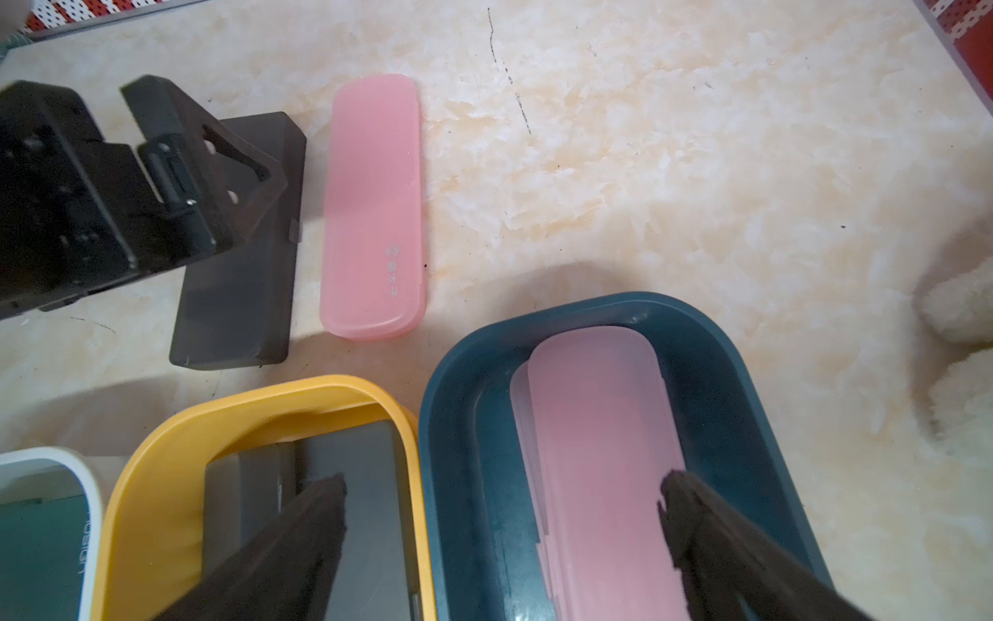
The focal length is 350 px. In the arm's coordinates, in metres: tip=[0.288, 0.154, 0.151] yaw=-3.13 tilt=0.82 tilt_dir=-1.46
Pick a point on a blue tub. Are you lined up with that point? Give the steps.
Blue tub: at (477, 499)
Where the gripper would land, going straight down: (529, 472)
Offset right in the picture: about -0.034 m
Offset up in the picture: about -0.016 m
Picture right, in the arm's axes = (cos(yaw), sin(yaw)) = (cos(-3.13), sin(-3.13)) = (-1.000, -0.012)
Picture up, in the arm's axes = (-sin(yaw), cos(yaw)) = (0.012, -1.000)
Move = offset right * picture right + offset up * picture up = -0.034 * (-1.000, -0.012) + (-0.016) * (0.012, -1.000) = (0.034, 0.016) m
Target = tip + move = (0.288, 0.154) + (0.034, 0.016) = (0.322, 0.170) m
Distance to move = sqrt(0.034^2 + 0.016^2) = 0.038 m
Lined up (within 0.02 m)? 0.038 >= 0.02, so no
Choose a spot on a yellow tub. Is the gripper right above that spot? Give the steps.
Yellow tub: at (153, 522)
Where the gripper would land, going straight down: (529, 472)
Offset right in the picture: about -0.209 m
Offset up in the picture: about -0.026 m
Picture right, in the arm's axes = (cos(yaw), sin(yaw)) = (cos(-3.13), sin(-3.13)) = (-1.000, -0.012)
Picture up, in the arm's axes = (-sin(yaw), cos(yaw)) = (0.012, -1.000)
Move = offset right * picture right + offset up * picture up = -0.209 * (-1.000, -0.012) + (-0.026) * (0.012, -1.000) = (0.209, 0.029) m
Target = tip + move = (0.288, 0.154) + (0.209, 0.029) = (0.497, 0.183) m
Distance to move = sqrt(0.209^2 + 0.029^2) = 0.211 m
Lined up (within 0.02 m)? 0.211 >= 0.02, so no
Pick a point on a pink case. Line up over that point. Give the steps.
Pink case: at (374, 251)
Where the gripper would land, going straight down: (529, 472)
Offset right in the picture: about -0.116 m
Offset up in the picture: about 0.144 m
Picture right, in the arm's axes = (cos(yaw), sin(yaw)) = (cos(-3.13), sin(-3.13)) = (-1.000, -0.012)
Picture up, in the arm's axes = (-sin(yaw), cos(yaw)) = (0.012, -1.000)
Move = offset right * picture right + offset up * picture up = -0.116 * (-1.000, -0.012) + 0.144 * (0.012, -1.000) = (0.118, -0.143) m
Target = tip + move = (0.288, 0.154) + (0.118, -0.143) = (0.406, 0.011) m
Distance to move = sqrt(0.118^2 + (-0.143)^2) = 0.185 m
Lined up before moving (within 0.02 m)? 0.185 >= 0.02, so no
